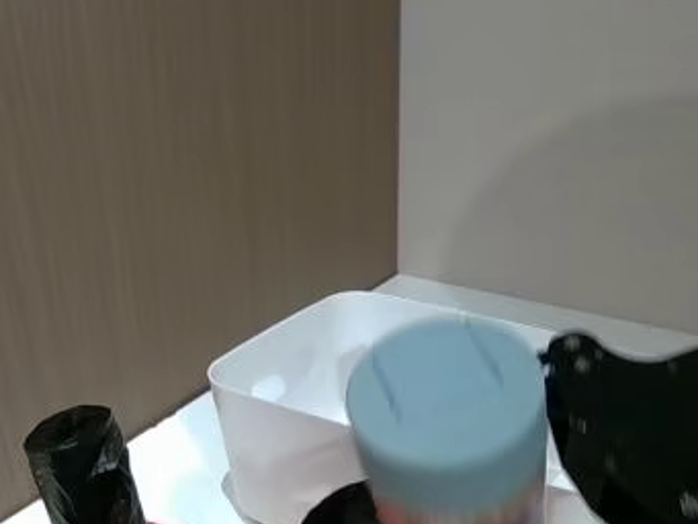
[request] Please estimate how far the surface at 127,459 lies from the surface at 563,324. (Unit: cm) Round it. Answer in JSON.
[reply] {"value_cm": 61}
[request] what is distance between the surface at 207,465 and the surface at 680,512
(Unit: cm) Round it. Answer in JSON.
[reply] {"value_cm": 49}
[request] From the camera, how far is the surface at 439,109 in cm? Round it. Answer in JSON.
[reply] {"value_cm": 96}
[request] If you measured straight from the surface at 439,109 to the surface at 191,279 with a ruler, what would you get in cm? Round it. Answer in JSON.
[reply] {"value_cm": 39}
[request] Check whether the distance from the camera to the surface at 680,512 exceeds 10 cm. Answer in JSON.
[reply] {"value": true}
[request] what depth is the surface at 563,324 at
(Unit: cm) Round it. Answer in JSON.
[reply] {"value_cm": 90}
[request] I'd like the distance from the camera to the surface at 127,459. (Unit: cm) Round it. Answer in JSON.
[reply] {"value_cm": 40}
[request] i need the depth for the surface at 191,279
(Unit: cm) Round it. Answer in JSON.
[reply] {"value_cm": 73}
